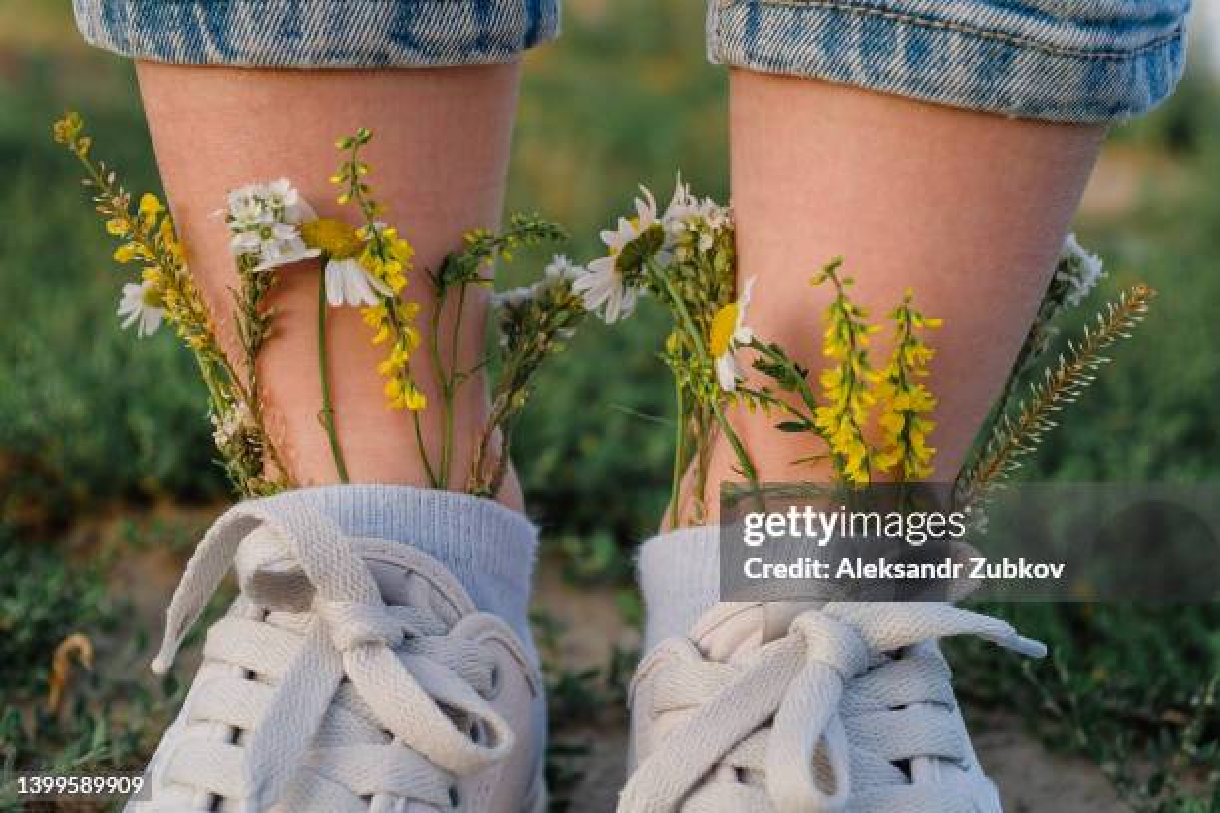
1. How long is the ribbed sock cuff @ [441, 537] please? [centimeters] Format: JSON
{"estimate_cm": 8.7}
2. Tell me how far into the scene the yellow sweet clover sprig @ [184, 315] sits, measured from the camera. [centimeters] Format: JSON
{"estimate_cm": 75.7}
